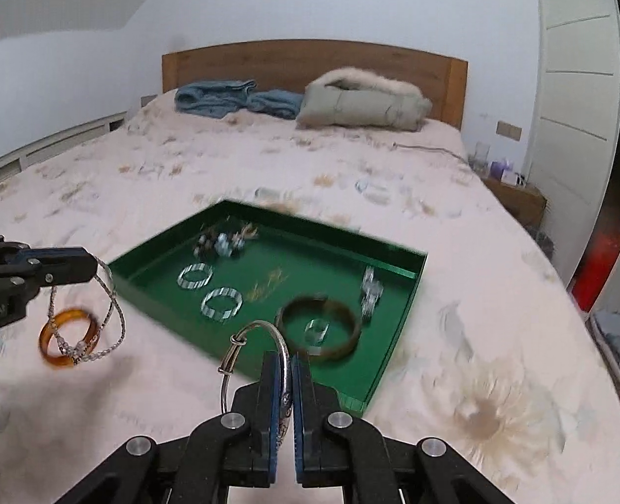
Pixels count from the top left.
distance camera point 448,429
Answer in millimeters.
Somewhere near 180mm.
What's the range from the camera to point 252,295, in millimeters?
Its depth is about 306mm.
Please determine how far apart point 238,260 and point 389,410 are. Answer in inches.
Just about 9.5in.
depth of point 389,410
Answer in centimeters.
That's 19.8cm.
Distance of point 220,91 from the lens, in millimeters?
Maybe 1349mm.
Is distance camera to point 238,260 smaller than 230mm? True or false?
false
